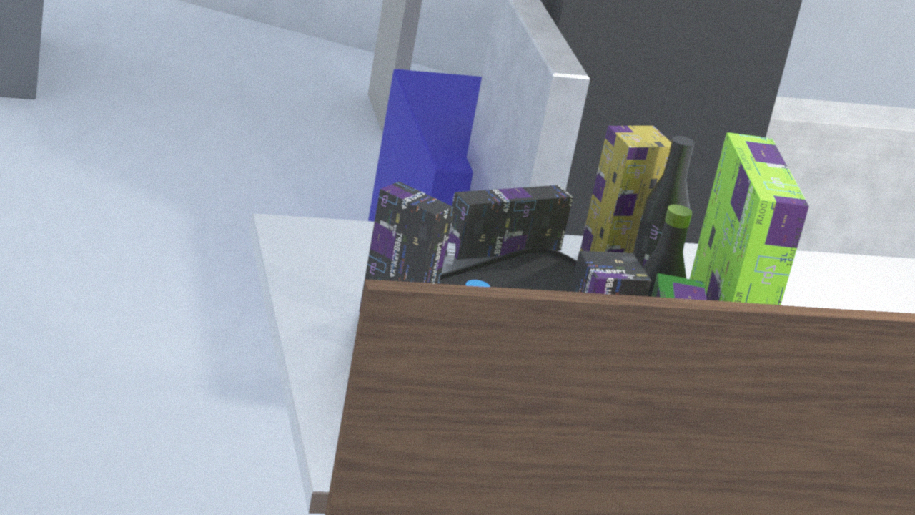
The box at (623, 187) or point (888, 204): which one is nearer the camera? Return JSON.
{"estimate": "box at (623, 187)"}
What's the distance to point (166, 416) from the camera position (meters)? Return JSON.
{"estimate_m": 3.75}
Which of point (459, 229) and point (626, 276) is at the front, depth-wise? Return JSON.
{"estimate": "point (626, 276)"}
